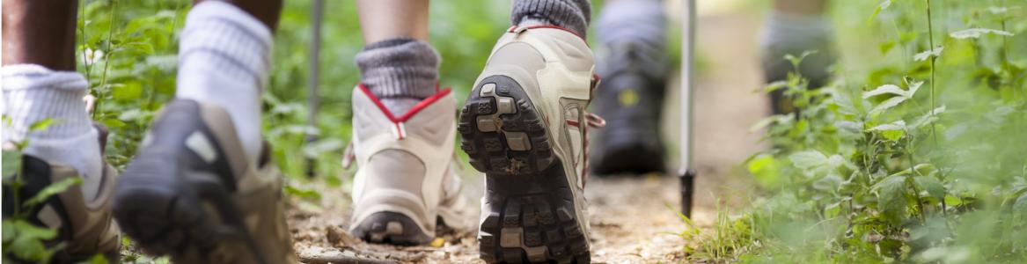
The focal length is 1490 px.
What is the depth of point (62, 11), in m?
1.04
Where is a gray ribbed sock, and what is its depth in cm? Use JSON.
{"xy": [399, 72], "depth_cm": 130.0}
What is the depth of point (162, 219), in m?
0.91
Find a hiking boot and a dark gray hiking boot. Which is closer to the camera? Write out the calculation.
Hiking boot: pixel (406, 171), depth ≈ 128.4 cm
Dark gray hiking boot: pixel (628, 112), depth ≈ 205.7 cm
Comparison: 128.4 < 205.7
Closer to the camera: hiking boot
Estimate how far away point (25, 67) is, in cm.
102.2
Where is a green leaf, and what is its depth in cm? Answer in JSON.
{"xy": [978, 33], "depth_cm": 112.7}
